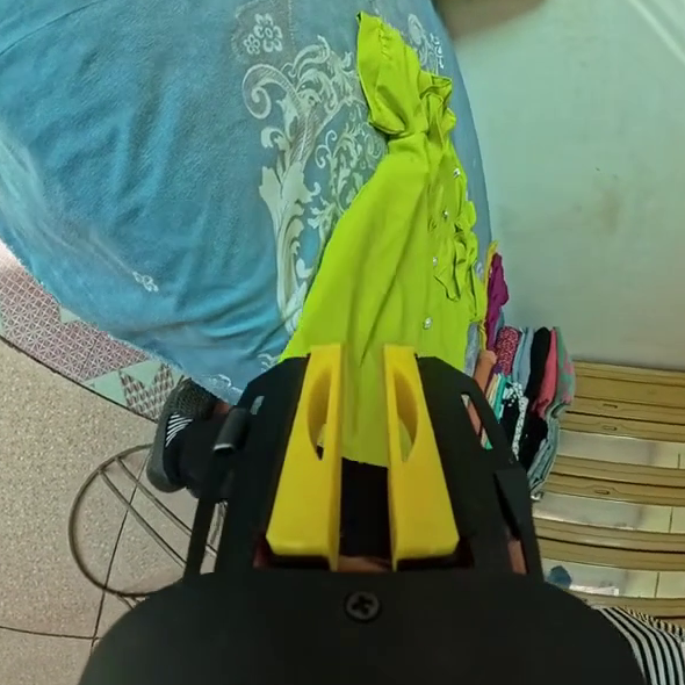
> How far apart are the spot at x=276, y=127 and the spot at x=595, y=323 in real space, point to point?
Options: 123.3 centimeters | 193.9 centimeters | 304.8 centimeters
193.9 centimeters
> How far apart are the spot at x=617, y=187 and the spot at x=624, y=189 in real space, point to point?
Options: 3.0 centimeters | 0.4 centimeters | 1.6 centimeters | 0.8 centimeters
3.0 centimeters
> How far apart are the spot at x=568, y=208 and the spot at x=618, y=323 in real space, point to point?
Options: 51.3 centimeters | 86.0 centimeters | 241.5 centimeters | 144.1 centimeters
86.0 centimeters
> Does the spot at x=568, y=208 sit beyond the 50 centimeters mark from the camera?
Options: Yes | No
Yes
